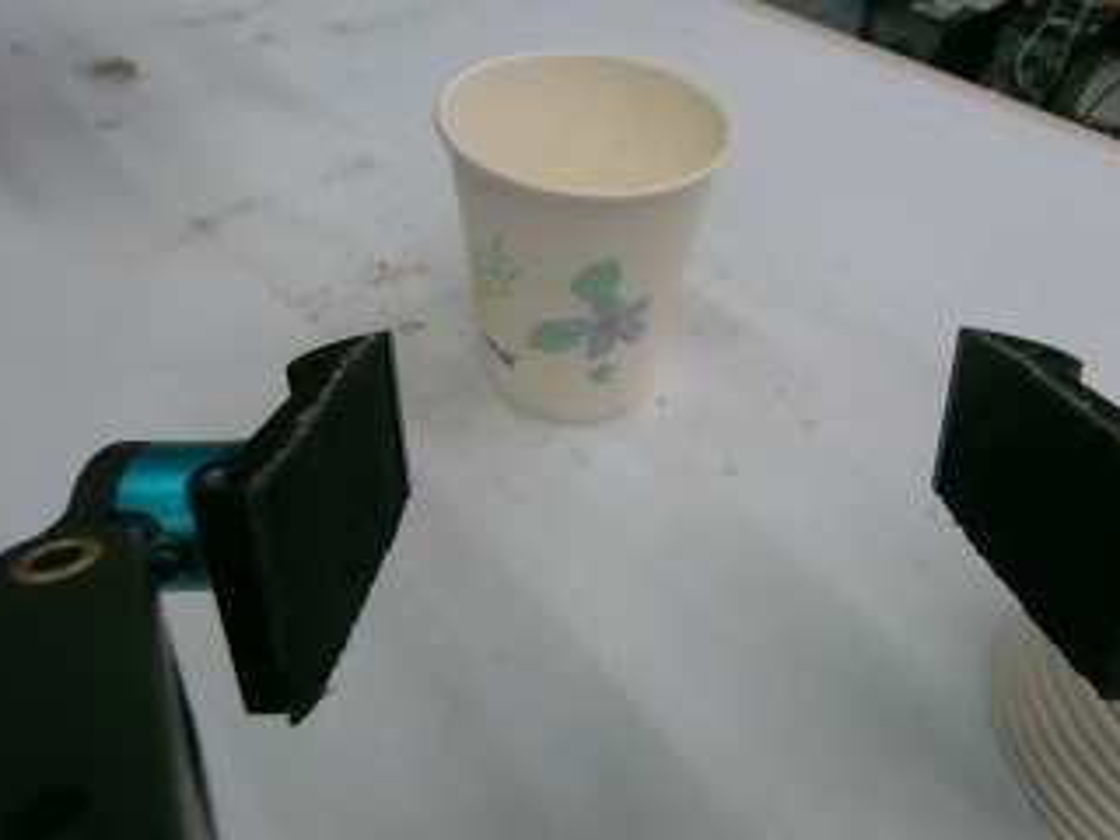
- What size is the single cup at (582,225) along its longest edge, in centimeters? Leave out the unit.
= 9
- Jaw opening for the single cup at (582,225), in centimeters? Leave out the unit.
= 6
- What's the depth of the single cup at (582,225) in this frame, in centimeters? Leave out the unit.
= 17
